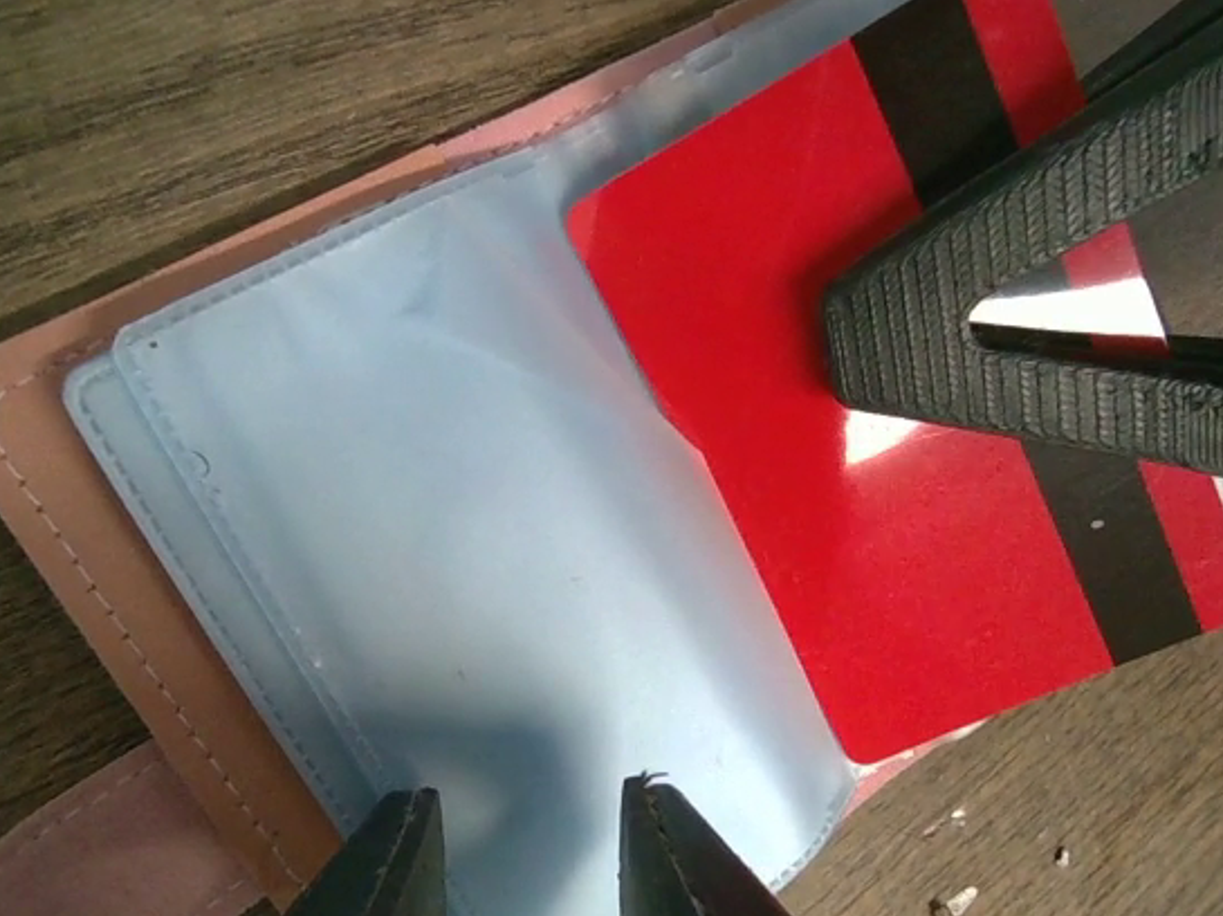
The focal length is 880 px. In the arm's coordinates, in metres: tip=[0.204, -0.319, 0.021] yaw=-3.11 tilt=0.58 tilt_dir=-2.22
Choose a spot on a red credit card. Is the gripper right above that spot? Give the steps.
Red credit card: at (954, 573)
Where the gripper would land: (513, 824)
Gap right in the image ≈ 0.054 m
Gap up in the image ≈ 0.027 m
Image right, in the arm's axes = (cos(yaw), sin(yaw)) = (cos(-3.11), sin(-3.11)) = (-1.000, -0.032)
Image up, in the arm's axes = (-sin(yaw), cos(yaw)) = (0.032, -1.000)
Move = gap right × image right + gap up × image up = 0.054 × (-1.000, -0.032) + 0.027 × (0.032, -1.000) = (-0.053, -0.029) m
Goal = tip + move = (0.204, -0.319) + (-0.053, -0.029) = (0.151, -0.348) m
Distance to move = √((-0.053)² + (-0.029)²) = 0.060 m
Lined up (within 0.02 m)? 0.060 ≥ 0.02, so no
